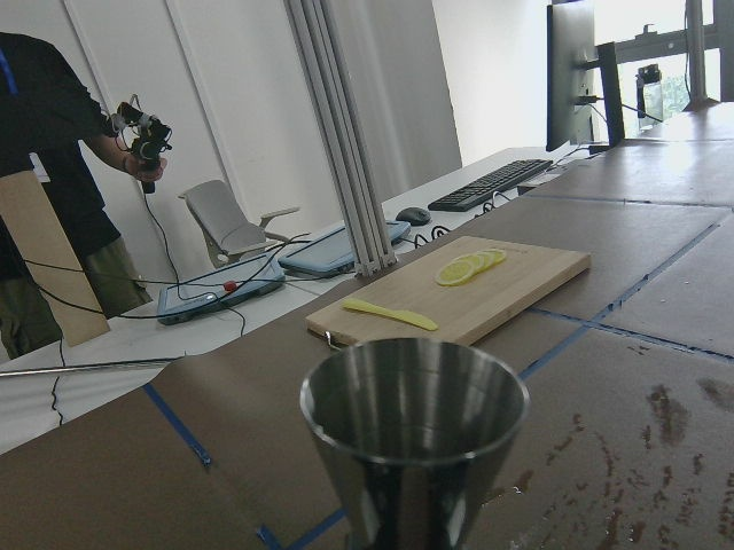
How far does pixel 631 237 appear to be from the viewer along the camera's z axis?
0.776 m

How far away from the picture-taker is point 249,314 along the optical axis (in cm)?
112.7

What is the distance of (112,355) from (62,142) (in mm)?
463

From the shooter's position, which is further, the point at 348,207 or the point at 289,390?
the point at 348,207

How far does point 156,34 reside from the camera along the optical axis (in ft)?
7.868

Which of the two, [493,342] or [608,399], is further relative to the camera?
[493,342]

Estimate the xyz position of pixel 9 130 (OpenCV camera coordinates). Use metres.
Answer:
(-0.720, -0.299, 1.068)

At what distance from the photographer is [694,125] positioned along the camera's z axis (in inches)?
50.52

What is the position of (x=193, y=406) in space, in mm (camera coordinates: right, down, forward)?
(-207, 153, 635)

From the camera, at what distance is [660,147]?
117.9 cm

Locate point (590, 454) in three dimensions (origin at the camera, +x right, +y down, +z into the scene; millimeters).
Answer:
(176, 139, 420)

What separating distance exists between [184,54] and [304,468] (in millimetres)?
2460

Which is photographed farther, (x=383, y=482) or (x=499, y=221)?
(x=499, y=221)

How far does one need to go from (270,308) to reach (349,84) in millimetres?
520

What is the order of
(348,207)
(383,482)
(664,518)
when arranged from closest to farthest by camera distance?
(383,482) < (664,518) < (348,207)

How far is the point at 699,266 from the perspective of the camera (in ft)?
2.134

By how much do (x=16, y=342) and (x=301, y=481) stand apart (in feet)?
4.453

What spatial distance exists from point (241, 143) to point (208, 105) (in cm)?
23.7

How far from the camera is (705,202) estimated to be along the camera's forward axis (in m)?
0.828

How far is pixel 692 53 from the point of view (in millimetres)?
1510

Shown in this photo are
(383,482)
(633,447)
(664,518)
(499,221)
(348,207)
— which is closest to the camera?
(383,482)

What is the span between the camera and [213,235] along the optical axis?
2.191 meters

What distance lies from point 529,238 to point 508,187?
0.726 metres
